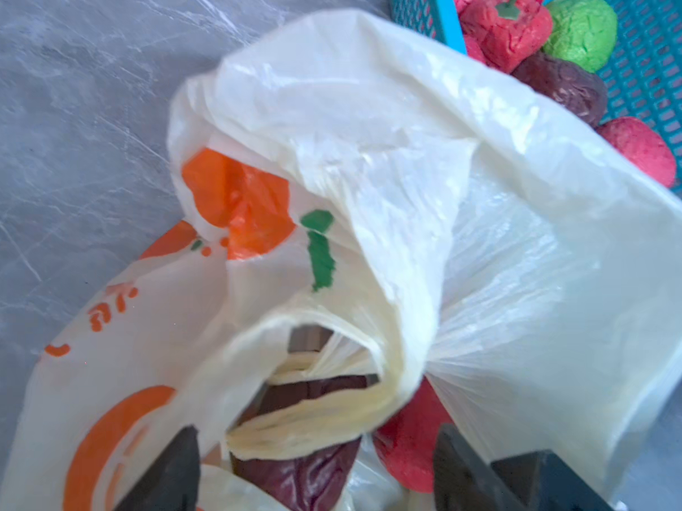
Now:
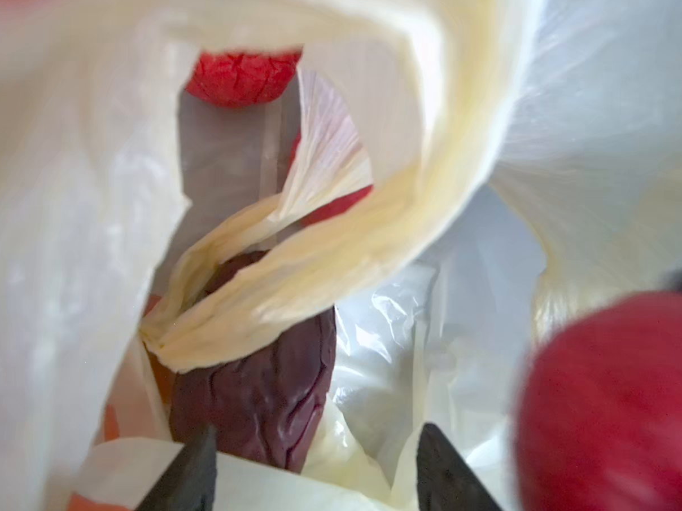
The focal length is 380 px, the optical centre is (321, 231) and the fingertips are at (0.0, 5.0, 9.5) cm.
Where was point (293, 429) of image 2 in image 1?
[318, 483]
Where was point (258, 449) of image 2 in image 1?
[291, 493]
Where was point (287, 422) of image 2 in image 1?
[313, 476]
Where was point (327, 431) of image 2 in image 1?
[342, 505]
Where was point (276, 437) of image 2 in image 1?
[306, 486]
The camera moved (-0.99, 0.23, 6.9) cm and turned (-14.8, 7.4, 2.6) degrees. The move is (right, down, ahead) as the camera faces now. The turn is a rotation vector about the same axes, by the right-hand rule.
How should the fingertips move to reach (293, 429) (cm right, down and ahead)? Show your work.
Same point in image 1: (318, 483)
Lens distortion: small, but non-square pixels can throw off triangulation
Depth by eye: about 13.0 cm
Right of the camera: about -0.9 cm
Down from the camera: about 6.4 cm
From the fingertips = (right, down, depth) - fingertips = (-0.9, 6.4, 13.0) - (0.0, 5.0, 9.5) = (-0.9, 1.4, 3.5) cm
If I closed now, would that point be between the fingertips? no
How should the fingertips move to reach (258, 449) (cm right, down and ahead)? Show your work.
Same point in image 1: (291, 493)
Lens distortion: small, but non-square pixels can throw off triangulation
Depth by eye: about 12.8 cm
Right of the camera: about -2.1 cm
Down from the camera: about 6.9 cm
From the fingertips = (right, down, depth) - fingertips = (-2.1, 6.9, 12.8) - (0.0, 5.0, 9.5) = (-2.1, 1.9, 3.3) cm
If I closed now, would that point be between the fingertips? no
